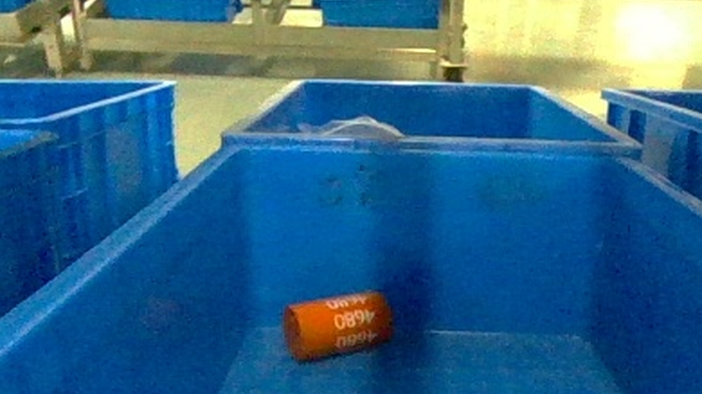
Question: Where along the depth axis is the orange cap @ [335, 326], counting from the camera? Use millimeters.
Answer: approx. 565 millimeters

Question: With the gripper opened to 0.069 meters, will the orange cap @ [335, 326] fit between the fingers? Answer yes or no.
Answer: yes

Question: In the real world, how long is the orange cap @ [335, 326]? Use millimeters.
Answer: approx. 86 millimeters

